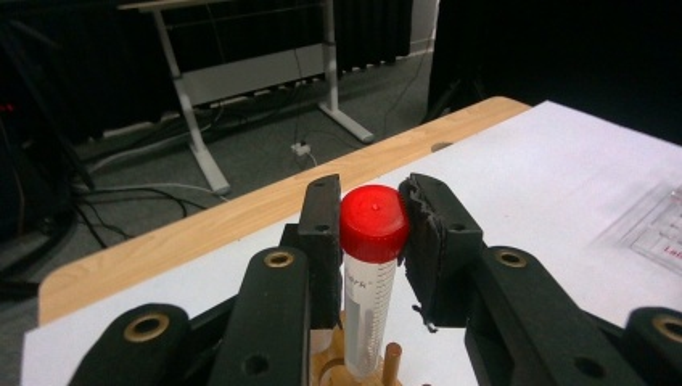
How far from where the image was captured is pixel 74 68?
162.6 centimetres

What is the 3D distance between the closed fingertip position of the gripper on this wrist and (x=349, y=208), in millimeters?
26

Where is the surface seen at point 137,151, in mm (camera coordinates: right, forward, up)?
(-1029, 1758, 212)

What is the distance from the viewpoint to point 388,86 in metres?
2.291

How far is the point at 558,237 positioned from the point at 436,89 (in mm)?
1330

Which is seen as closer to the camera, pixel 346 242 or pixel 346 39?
pixel 346 242

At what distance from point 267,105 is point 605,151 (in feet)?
6.112

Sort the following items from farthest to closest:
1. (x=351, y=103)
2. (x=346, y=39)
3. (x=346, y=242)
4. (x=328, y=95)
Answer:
(x=346, y=39), (x=351, y=103), (x=328, y=95), (x=346, y=242)

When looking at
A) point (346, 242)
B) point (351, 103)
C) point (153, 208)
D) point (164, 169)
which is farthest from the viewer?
point (351, 103)

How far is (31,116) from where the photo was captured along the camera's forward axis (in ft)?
3.927

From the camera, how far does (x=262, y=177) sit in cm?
153.0

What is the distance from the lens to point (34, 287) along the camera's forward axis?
1112mm

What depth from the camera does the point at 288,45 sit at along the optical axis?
1928mm

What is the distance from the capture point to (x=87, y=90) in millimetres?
1699

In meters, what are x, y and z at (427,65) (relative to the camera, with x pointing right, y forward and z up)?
(0.630, 2.556, 0.944)

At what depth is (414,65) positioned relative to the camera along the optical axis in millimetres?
2577

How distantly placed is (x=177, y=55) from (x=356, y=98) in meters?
1.007

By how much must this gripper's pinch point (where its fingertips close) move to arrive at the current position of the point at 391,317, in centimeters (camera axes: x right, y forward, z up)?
(3.5, 19.6, -10.2)

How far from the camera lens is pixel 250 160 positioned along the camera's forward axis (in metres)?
1.647

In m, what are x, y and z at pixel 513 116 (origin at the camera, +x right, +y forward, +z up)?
(0.317, 0.637, 0.142)

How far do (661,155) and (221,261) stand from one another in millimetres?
608

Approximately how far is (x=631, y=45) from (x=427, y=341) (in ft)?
3.467

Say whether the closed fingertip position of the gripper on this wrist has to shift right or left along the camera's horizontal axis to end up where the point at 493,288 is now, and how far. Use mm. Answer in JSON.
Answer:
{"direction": "right", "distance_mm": 18}

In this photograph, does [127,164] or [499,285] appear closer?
[499,285]

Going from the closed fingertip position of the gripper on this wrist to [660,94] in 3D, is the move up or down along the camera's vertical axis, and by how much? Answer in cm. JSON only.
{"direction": "up", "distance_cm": 25.8}

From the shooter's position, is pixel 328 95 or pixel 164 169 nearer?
pixel 164 169

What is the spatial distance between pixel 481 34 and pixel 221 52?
1230mm
